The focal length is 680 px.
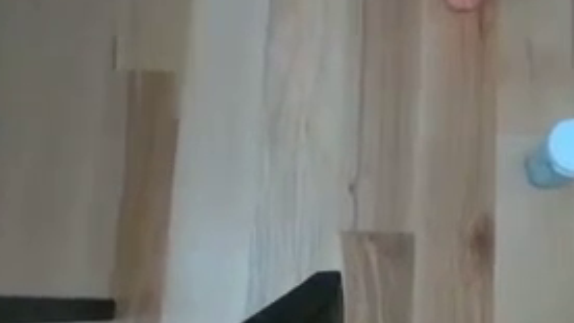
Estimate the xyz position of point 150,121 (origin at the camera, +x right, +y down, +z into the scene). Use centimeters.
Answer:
(-7.2, -2.1, 39.1)

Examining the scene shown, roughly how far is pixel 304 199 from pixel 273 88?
0.065m

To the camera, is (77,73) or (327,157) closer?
(327,157)

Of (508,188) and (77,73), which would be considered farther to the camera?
(77,73)

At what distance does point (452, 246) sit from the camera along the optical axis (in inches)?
13.99

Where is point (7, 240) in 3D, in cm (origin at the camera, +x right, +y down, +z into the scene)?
(-14.4, 4.2, 38.7)

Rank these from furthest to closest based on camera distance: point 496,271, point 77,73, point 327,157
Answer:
point 77,73 → point 327,157 → point 496,271

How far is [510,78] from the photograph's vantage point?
0.370 metres

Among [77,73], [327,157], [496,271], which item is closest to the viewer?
[496,271]

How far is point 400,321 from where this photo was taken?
1.152 feet

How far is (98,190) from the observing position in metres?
0.386

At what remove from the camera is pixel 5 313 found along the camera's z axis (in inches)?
10.90

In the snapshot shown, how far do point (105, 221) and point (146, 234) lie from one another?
0.076 feet

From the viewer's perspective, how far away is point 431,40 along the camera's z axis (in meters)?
0.380

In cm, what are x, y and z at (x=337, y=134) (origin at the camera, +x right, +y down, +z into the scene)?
(3.0, -1.5, 37.6)

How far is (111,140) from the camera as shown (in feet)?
1.284

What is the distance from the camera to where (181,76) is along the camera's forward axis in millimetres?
394

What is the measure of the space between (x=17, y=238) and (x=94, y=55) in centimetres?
10.7

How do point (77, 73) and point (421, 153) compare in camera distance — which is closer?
point (421, 153)

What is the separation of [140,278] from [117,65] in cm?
11.9

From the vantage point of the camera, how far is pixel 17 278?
0.382 meters

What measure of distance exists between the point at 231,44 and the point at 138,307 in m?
0.151

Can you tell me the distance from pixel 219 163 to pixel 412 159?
106 millimetres
